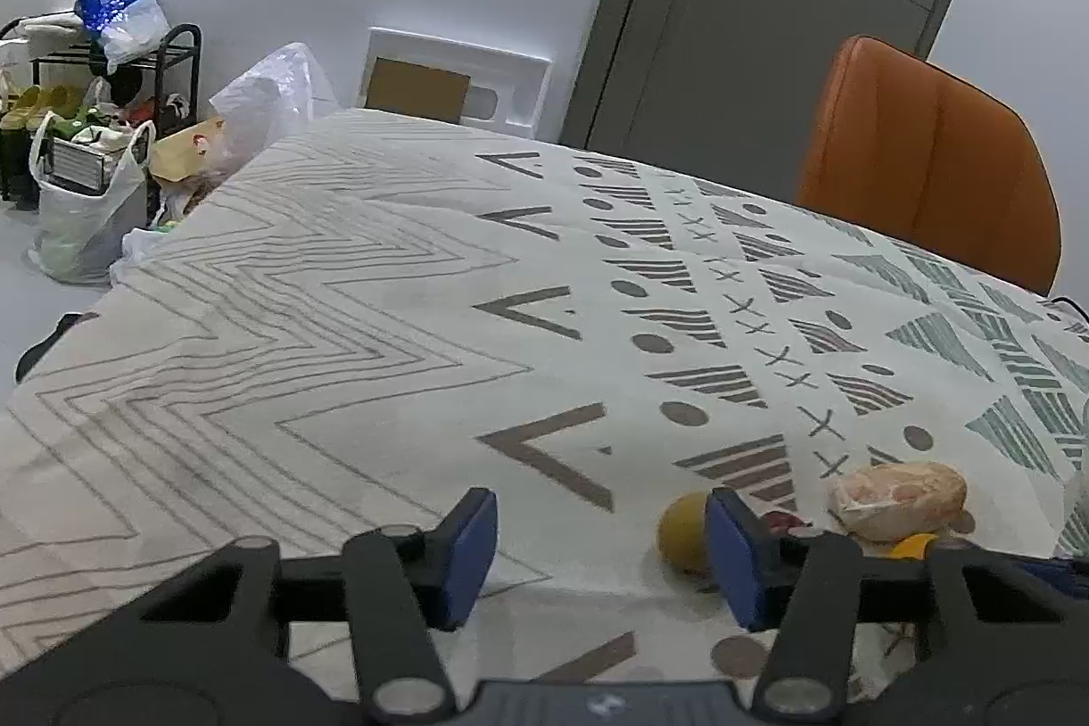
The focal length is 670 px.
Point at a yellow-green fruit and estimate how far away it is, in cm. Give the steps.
Position in the image: (682, 523)
Edge pixels: (682, 495), (682, 571)
Size in pixels = 571 - 495 = 76 px
True size ~ 2.2 cm
Distance = focal length * true size / size in pixels = 670 * 2.2 / 76 = 19.4 cm
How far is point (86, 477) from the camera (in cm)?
14.2
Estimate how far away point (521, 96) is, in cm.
153.3
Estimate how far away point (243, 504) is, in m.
0.157
